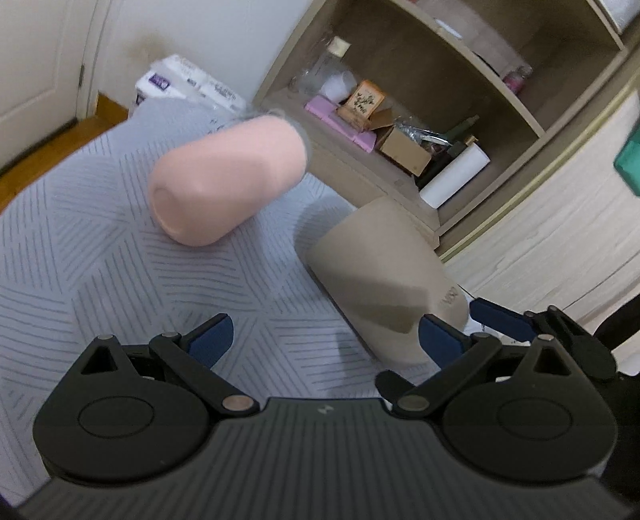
**What's the length of the vector from the pink cup near [224, 180] to point [70, 248]?**
3.9 inches.

**How far is it from point [345, 383] over to point [406, 431]?**
5.3 inches.

**what's the real distance point [299, 265] to point [302, 260]**
0.2 inches.

**Compute the depth of the pink cup near [224, 180] in camera coordinates.**
5.8 inches.

